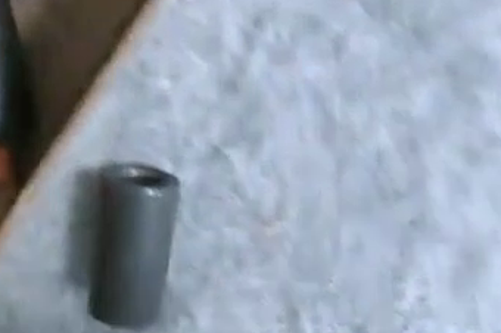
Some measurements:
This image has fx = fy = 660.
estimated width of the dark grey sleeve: 2 cm
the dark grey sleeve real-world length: 4 cm
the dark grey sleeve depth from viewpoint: 15 cm
